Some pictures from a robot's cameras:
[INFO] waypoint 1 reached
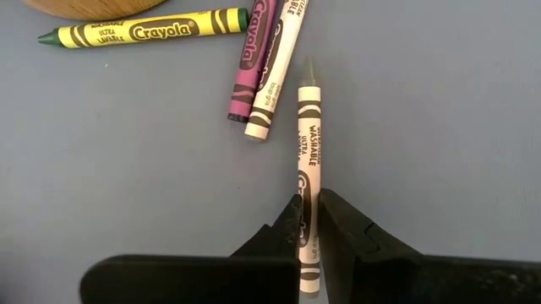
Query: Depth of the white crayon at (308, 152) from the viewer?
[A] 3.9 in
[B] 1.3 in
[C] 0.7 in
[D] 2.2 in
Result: [A] 3.9 in
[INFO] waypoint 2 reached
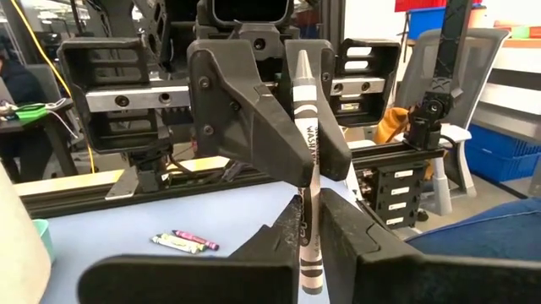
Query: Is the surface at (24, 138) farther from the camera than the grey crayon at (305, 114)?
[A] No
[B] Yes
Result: [B] Yes
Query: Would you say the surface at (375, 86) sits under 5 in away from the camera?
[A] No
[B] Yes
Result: [A] No
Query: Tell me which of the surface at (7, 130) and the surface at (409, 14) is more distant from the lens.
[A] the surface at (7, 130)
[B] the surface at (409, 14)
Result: [B] the surface at (409, 14)
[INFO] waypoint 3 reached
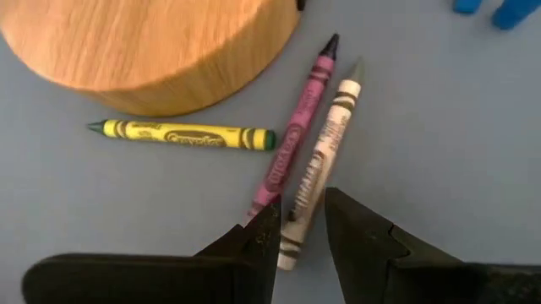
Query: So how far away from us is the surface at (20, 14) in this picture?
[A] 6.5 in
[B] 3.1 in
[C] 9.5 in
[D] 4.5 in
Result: [D] 4.5 in
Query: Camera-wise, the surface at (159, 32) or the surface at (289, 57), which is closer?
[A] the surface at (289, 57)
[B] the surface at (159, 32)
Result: [B] the surface at (159, 32)
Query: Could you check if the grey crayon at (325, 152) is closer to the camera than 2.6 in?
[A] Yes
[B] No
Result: [B] No
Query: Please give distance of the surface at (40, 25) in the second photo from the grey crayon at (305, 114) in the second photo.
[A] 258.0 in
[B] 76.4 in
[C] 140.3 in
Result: [C] 140.3 in
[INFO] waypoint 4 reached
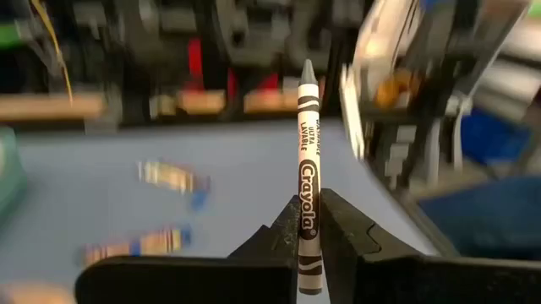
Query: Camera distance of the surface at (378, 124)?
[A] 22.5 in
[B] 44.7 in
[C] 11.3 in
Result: [A] 22.5 in
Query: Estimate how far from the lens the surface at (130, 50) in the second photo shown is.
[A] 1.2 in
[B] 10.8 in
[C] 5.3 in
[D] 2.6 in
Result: [C] 5.3 in
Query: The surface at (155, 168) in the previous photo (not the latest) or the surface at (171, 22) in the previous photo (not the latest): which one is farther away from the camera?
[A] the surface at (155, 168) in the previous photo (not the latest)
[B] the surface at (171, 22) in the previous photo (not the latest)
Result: [A] the surface at (155, 168) in the previous photo (not the latest)
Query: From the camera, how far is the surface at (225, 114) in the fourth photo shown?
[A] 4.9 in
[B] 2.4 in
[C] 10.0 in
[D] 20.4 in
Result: [D] 20.4 in
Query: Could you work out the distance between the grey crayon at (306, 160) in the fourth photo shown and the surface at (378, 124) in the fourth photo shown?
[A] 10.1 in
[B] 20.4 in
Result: [B] 20.4 in
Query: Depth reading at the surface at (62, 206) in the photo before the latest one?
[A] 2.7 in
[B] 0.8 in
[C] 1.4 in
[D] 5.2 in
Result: [D] 5.2 in
